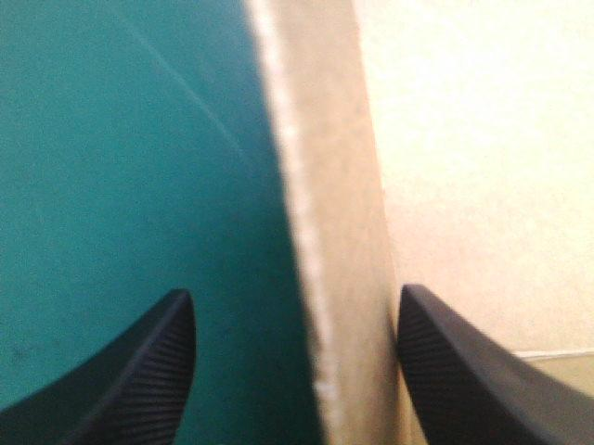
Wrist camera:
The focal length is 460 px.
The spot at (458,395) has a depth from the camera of 83mm.
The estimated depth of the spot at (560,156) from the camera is 147mm.
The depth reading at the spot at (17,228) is 180mm.
